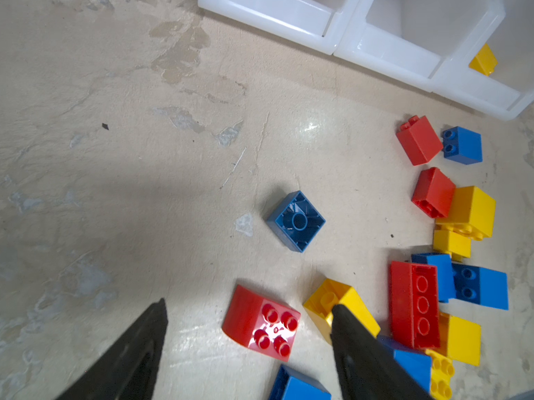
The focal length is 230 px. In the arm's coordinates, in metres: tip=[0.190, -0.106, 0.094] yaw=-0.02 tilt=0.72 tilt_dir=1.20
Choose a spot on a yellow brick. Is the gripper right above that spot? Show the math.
Yellow brick: at (469, 219)
Where the gripper would land: (213, 282)
Gap right in the image: about 0.240 m
Gap up in the image: about 0.046 m
Image right, in the arm's axes = (cos(yaw), sin(yaw)) = (cos(-0.02), sin(-0.02)) = (1.000, -0.020)
Image up, in the arm's axes = (-sin(yaw), cos(yaw)) = (0.020, 1.000)
Move = gap right * image right + gap up * image up = 0.240 * (1.000, -0.020) + 0.046 * (0.020, 1.000) = (0.241, 0.041) m
Goal = tip + move = (0.190, -0.106) + (0.241, 0.041) = (0.431, -0.065) m
Length of the move = sqrt(0.241^2 + 0.041^2) = 0.244 m
Lined up (within 0.02 m)? 0.244 >= 0.02, so no
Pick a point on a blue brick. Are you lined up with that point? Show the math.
Blue brick: at (437, 259)
Where the gripper would land: (213, 282)
Gap right in the image: about 0.213 m
Gap up in the image: about 0.011 m
Image right, in the arm's axes = (cos(yaw), sin(yaw)) = (cos(-0.02), sin(-0.02)) = (1.000, -0.020)
Image up, in the arm's axes = (-sin(yaw), cos(yaw)) = (0.020, 1.000)
Move = gap right * image right + gap up * image up = 0.213 * (1.000, -0.020) + 0.011 * (0.020, 1.000) = (0.213, 0.007) m
Goal = tip + move = (0.190, -0.106) + (0.213, 0.007) = (0.403, -0.099) m
Length of the move = sqrt(0.213^2 + 0.007^2) = 0.213 m
Lined up (within 0.02 m)? 0.213 >= 0.02, so no
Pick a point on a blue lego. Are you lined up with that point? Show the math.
Blue lego: at (296, 222)
Where the gripper would land: (213, 282)
Gap right in the image: about 0.064 m
Gap up in the image: about 0.042 m
Image right, in the arm's axes = (cos(yaw), sin(yaw)) = (cos(-0.02), sin(-0.02)) = (1.000, -0.020)
Image up, in the arm's axes = (-sin(yaw), cos(yaw)) = (0.020, 1.000)
Move = gap right * image right + gap up * image up = 0.064 * (1.000, -0.020) + 0.042 * (0.020, 1.000) = (0.065, 0.041) m
Goal = tip + move = (0.190, -0.106) + (0.065, 0.041) = (0.255, -0.065) m
Length of the move = sqrt(0.065^2 + 0.041^2) = 0.077 m
Lined up (within 0.02 m)? 0.077 >= 0.02, so no
